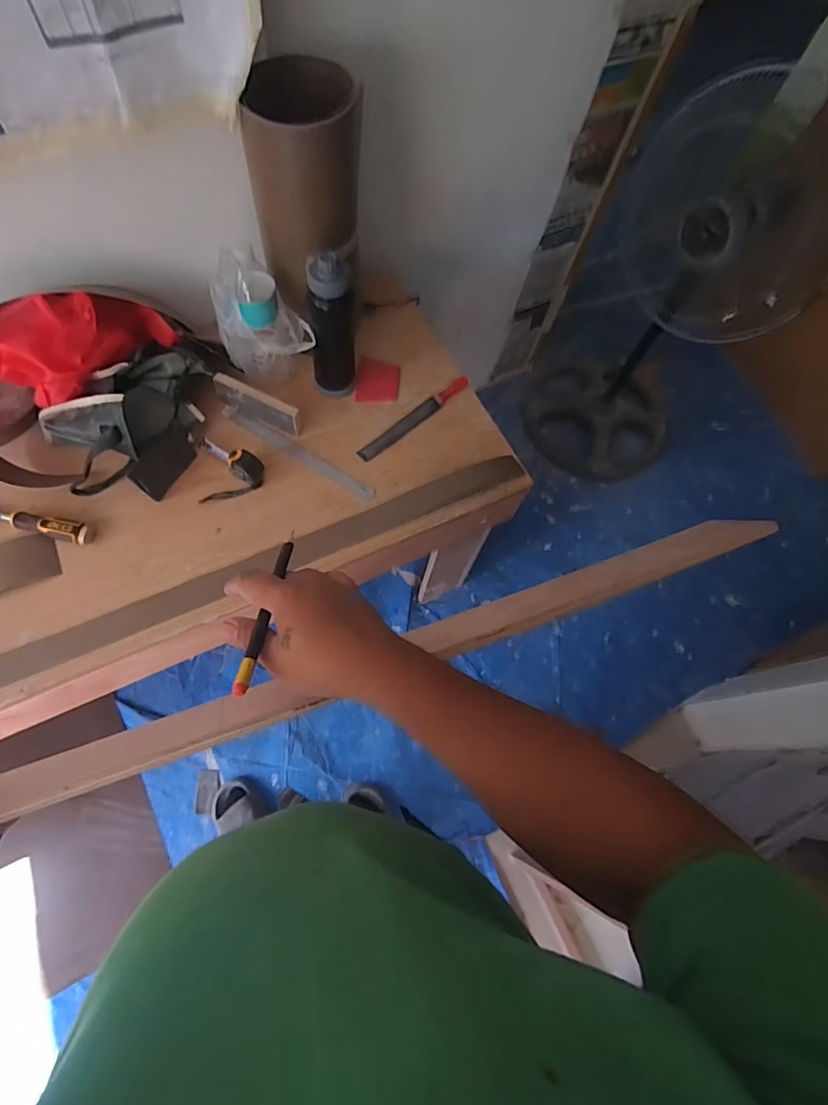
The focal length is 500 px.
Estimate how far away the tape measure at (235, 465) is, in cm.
88.4
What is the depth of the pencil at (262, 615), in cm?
38.6
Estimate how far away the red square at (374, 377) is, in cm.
99.5
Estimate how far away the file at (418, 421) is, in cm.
96.8
